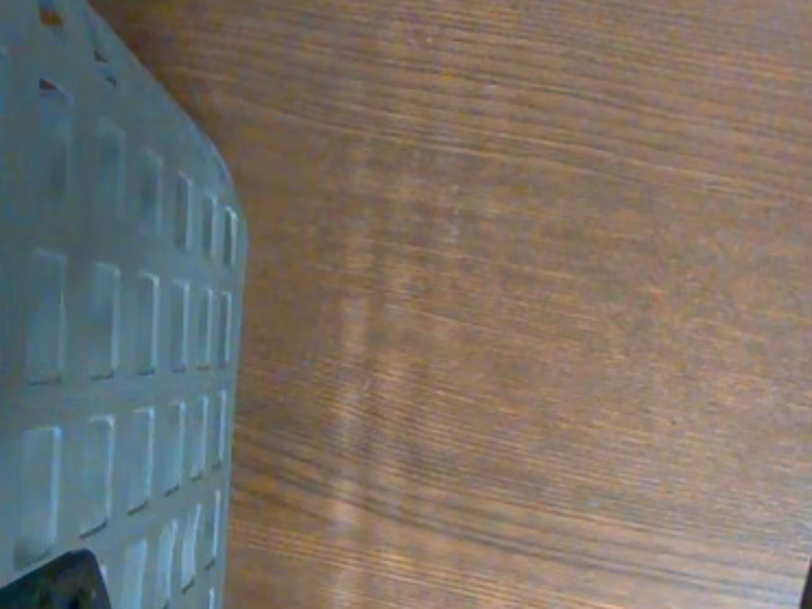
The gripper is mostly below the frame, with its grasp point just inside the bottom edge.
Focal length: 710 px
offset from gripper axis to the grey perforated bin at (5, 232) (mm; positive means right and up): (-83, 33)
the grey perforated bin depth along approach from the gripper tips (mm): 53
